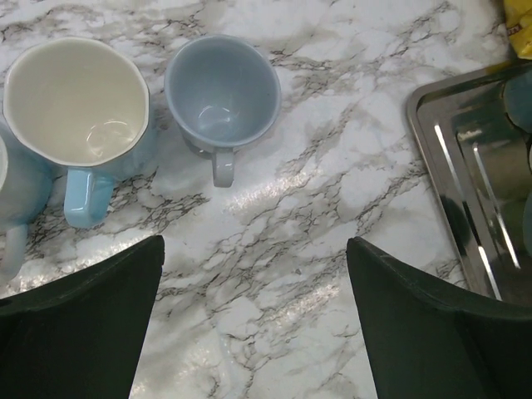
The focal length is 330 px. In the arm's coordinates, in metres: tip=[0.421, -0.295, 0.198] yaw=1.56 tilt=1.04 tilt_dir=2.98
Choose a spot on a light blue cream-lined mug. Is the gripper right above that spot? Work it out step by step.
Light blue cream-lined mug: pixel (77, 100)
Spot straight below the gripper: (215, 248)
Error right in the picture: about -0.110 m
Error up in the picture: about 0.107 m
Picture right, in the arm's axes = (cos(yaw), sin(yaw)) = (cos(1.56), sin(1.56)) = (0.011, 1.000)
Picture up, in the arm's axes = (-sin(yaw), cos(yaw)) = (-1.000, 0.011)
Move = error right * picture right + error up * picture up = -0.110 * (0.011, 1.000) + 0.107 * (-1.000, 0.011) = (-0.108, -0.109) m
New position = tip + move = (0.421, -0.295) + (-0.108, -0.109) = (0.313, -0.404) m
Length of the move = sqrt((-0.108)^2 + (-0.109)^2) = 0.153 m
Lined up (within 0.02 m)? 0.153 >= 0.02, so no
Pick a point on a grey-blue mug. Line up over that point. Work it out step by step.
Grey-blue mug: pixel (222, 87)
Spot straight below the gripper: (215, 248)
Error right in the picture: about -0.003 m
Error up in the picture: about 0.135 m
Picture right, in the arm's axes = (cos(yaw), sin(yaw)) = (cos(1.56), sin(1.56)) = (0.011, 1.000)
Picture up, in the arm's axes = (-sin(yaw), cos(yaw)) = (-1.000, 0.011)
Move = error right * picture right + error up * picture up = -0.003 * (0.011, 1.000) + 0.135 * (-1.000, 0.011) = (-0.135, -0.002) m
New position = tip + move = (0.421, -0.295) + (-0.135, -0.002) = (0.286, -0.297) m
Length of the move = sqrt((-0.135)^2 + (-0.002)^2) = 0.135 m
Lined up to begin with (within 0.02 m)? 0.135 >= 0.02, so no
